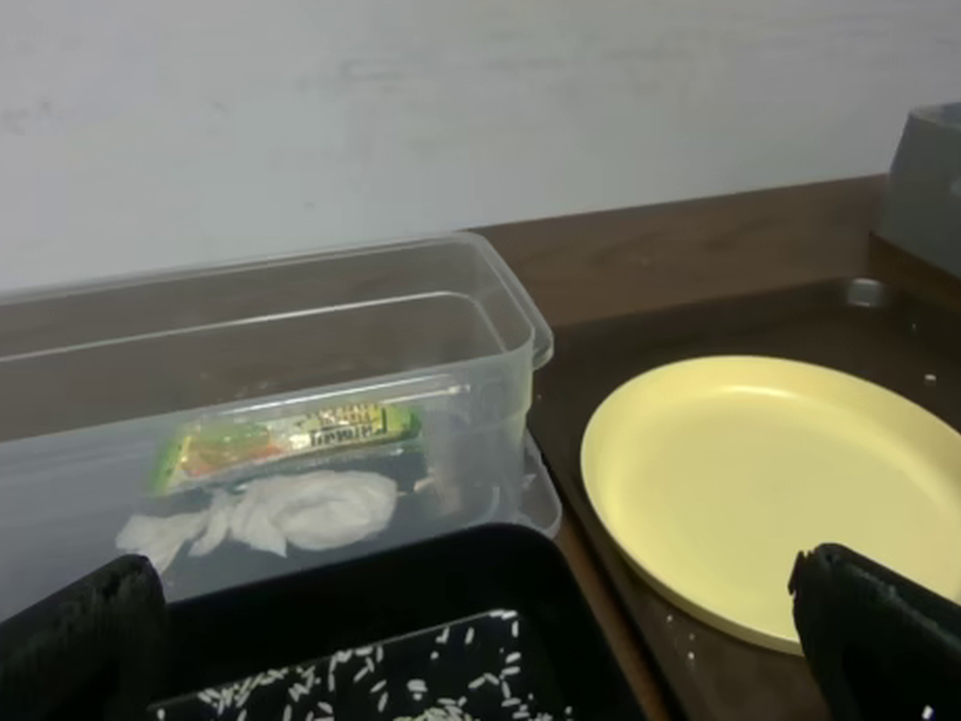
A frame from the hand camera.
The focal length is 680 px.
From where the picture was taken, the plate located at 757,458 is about 343 mm away.
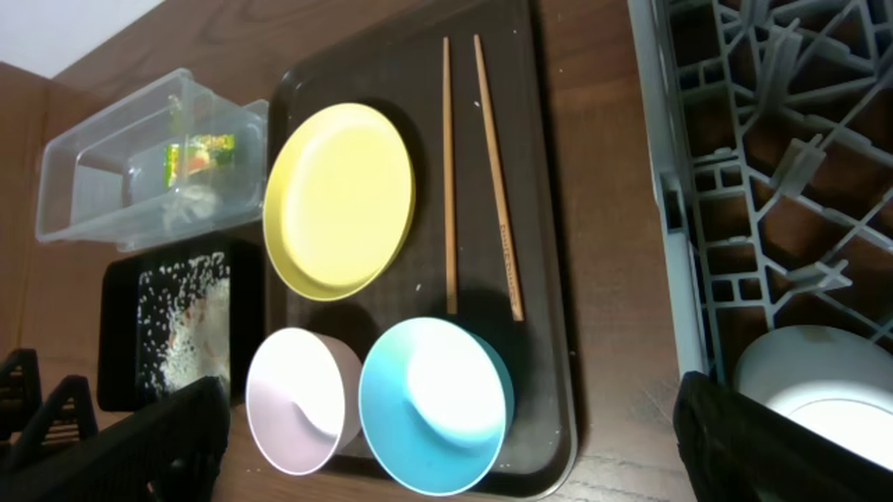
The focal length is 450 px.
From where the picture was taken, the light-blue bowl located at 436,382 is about 359 mm away.
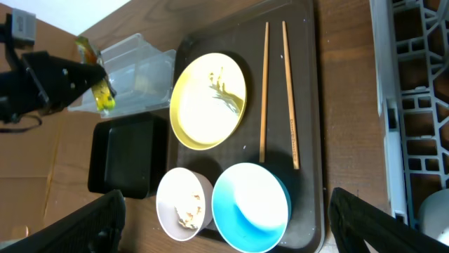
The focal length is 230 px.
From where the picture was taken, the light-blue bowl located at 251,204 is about 356 mm away.
